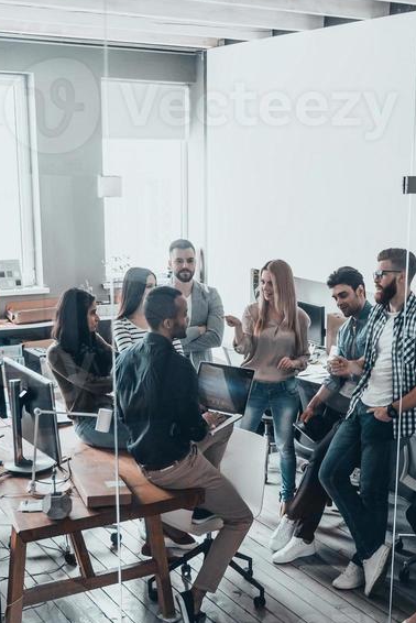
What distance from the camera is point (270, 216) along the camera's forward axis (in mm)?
2666

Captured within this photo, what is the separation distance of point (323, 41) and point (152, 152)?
28.9 inches

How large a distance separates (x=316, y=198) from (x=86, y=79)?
2.61 feet

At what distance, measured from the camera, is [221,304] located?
8.14 feet

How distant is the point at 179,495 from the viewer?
2.56 m

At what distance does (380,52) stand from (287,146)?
0.46 meters

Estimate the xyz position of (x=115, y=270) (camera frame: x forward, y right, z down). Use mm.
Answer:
(2321, -240, -105)

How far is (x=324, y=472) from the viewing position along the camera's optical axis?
283 cm

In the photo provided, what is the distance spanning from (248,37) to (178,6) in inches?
8.3

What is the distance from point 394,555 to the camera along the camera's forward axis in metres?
2.97

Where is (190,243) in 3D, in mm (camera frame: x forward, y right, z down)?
(2448, -46, -184)

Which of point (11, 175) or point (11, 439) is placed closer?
point (11, 175)

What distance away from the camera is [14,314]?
2.40 m

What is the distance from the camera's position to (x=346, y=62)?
2782 mm

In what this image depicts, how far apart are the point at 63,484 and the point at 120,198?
977mm

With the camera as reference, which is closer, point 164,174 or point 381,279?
point 164,174

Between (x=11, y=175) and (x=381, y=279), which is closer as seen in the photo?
(x=11, y=175)

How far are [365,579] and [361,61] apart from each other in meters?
1.72

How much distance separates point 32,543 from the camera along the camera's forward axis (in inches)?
112

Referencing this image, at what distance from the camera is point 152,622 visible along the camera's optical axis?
277 centimetres

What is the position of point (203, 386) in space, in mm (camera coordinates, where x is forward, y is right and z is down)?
(2449, -14, 210)
